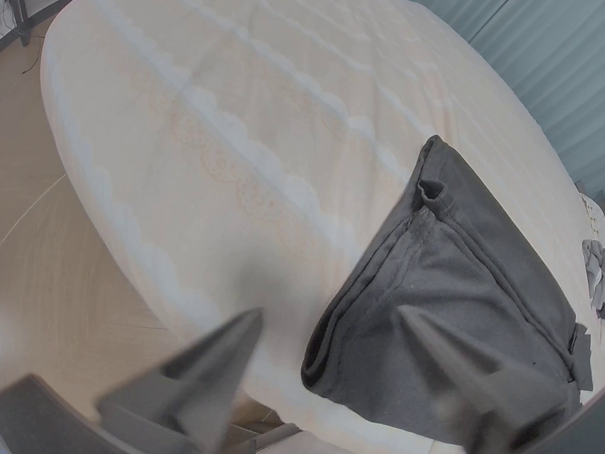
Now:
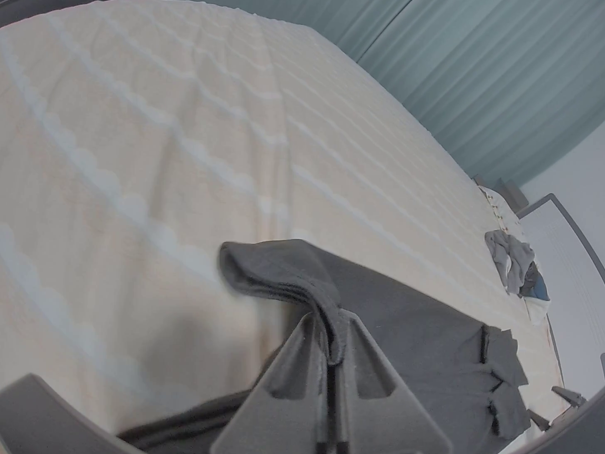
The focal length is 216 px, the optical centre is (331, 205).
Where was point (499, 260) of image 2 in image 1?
[591, 270]
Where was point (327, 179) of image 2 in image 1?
[477, 145]
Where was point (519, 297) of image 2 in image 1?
[597, 316]
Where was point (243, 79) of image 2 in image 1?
[400, 47]
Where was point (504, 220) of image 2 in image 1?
[599, 235]
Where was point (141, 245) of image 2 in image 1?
[373, 157]
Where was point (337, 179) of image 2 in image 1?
[483, 148]
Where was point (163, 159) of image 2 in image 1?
[371, 97]
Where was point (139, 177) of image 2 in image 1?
[358, 106]
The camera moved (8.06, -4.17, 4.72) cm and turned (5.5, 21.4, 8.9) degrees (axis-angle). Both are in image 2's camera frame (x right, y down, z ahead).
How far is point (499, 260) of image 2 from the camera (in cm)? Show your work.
In image 1: (591, 270)
Lens distortion: too large to triangulate
Depth ~ 56.4 cm
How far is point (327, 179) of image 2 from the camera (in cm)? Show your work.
In image 1: (477, 145)
Lens distortion: too large to triangulate
Depth ~ 26.0 cm
